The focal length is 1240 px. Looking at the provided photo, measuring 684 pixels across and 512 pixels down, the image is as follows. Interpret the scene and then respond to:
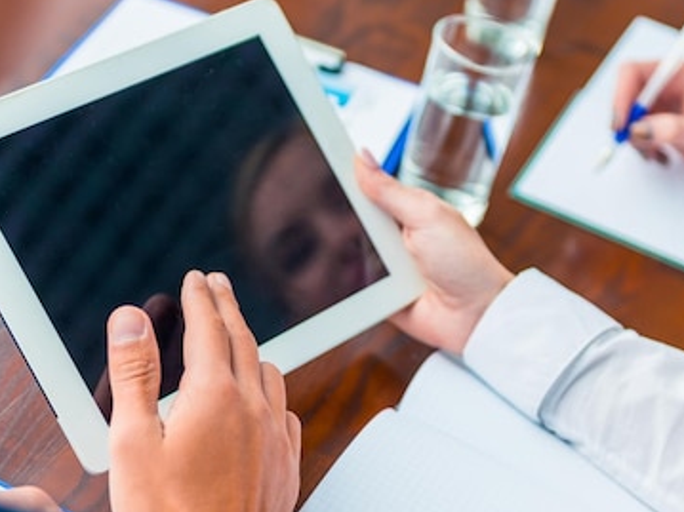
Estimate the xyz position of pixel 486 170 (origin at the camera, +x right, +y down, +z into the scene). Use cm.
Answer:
(12, -7, 105)

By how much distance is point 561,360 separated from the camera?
94 cm

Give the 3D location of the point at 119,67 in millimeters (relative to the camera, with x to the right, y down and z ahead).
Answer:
(-154, -130, 870)

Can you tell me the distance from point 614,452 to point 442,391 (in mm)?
138

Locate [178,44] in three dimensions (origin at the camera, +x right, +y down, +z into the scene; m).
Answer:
(-0.12, -0.15, 0.89)

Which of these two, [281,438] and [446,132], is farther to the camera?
[446,132]

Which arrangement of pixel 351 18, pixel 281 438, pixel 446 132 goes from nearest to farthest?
1. pixel 281 438
2. pixel 446 132
3. pixel 351 18

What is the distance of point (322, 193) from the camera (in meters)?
0.94

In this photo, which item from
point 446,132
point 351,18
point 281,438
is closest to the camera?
point 281,438

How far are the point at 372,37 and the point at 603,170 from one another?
0.86 ft

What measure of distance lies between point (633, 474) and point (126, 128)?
0.45 meters

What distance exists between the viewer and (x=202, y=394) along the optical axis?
786 mm

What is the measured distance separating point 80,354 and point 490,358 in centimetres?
32

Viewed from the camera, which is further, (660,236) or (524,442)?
(660,236)

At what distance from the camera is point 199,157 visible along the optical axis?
2.90ft

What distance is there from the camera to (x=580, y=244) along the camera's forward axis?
3.55 feet

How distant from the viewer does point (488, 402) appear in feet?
3.09

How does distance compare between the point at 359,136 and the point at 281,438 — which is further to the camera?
the point at 359,136

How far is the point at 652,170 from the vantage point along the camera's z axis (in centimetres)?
117

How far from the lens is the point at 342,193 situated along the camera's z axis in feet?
3.12

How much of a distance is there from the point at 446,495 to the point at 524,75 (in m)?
0.48

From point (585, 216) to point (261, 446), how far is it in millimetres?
447

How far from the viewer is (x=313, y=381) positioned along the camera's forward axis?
92 cm
